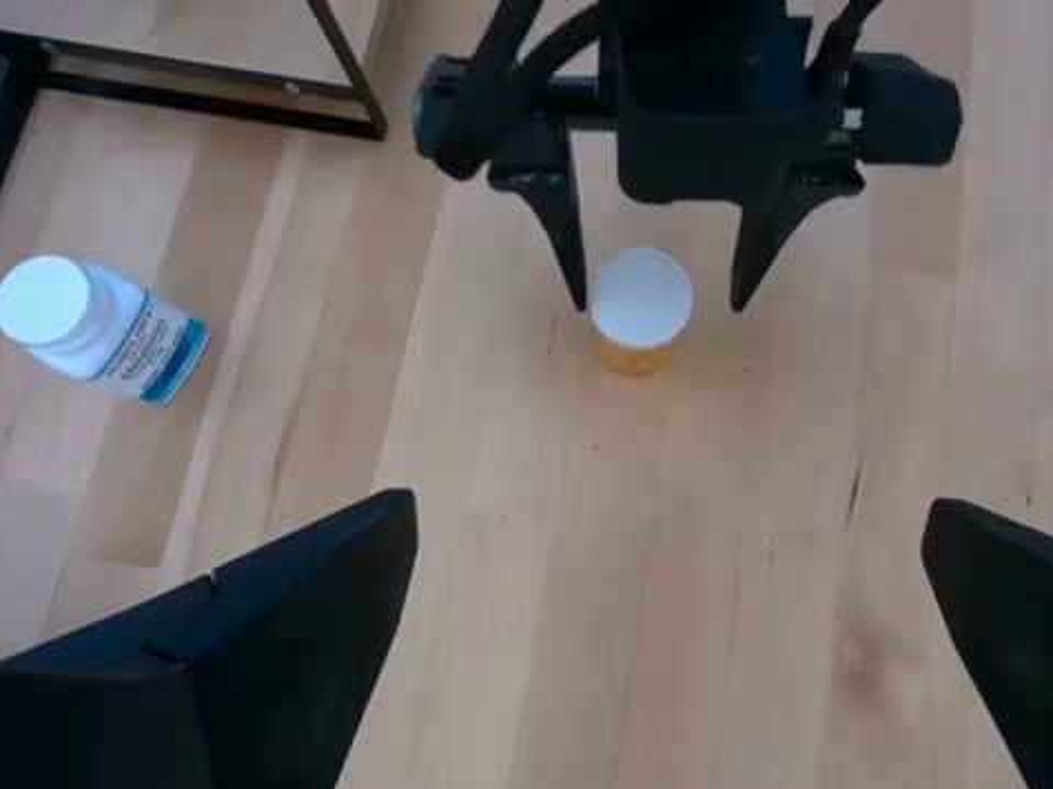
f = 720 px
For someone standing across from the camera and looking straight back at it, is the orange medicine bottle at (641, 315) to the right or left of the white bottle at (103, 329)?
left
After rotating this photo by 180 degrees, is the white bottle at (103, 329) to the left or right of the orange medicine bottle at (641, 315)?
right
